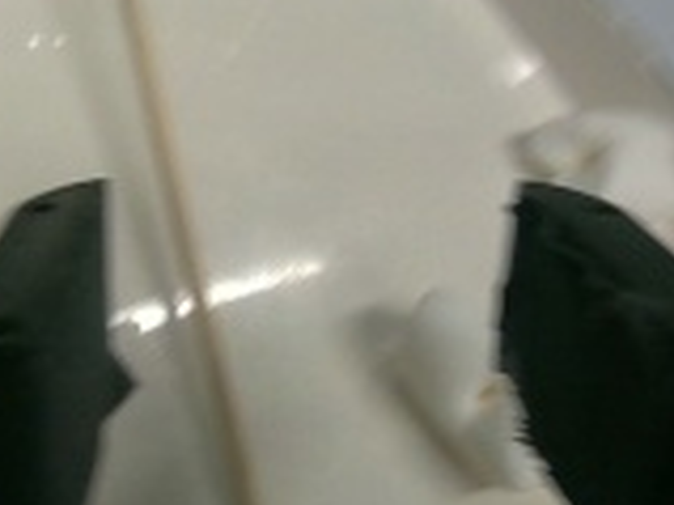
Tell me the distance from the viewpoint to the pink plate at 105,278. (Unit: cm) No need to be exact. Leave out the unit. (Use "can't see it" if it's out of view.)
can't see it
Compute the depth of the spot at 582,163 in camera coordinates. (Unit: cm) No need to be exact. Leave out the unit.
18
